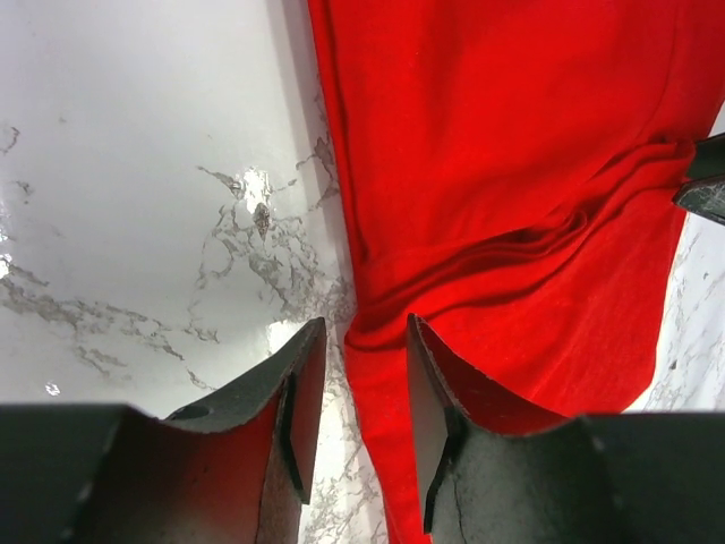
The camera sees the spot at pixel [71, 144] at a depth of 4 in.
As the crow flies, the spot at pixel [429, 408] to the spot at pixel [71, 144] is 4 in.
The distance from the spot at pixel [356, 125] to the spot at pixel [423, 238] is 2 in.
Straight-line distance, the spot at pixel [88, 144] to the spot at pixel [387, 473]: 7 in.
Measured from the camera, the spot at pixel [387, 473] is 8 in away.
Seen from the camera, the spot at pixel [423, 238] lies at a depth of 6 in.
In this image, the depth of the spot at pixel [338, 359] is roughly 7 in.
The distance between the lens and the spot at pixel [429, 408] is 4 in.
